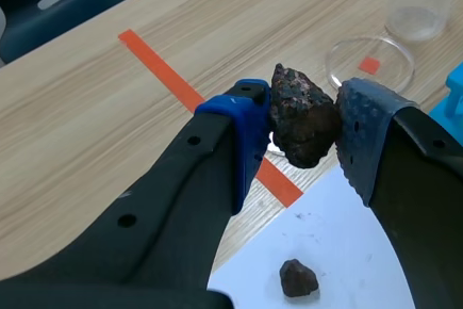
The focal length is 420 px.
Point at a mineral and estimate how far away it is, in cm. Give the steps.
Pixel: (302, 118)
Opposite edges: (270, 116), (340, 116)
Span in the image = 340 − 270 = 70 px
Physical span ≈ 2.3 cm
Distance from the camera = focal length × physical span ÷ span in the image = 420 × 2.3 ÷ 70 = 13.8 cm
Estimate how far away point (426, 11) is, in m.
0.438
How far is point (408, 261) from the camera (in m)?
0.109
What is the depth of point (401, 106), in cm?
11.3
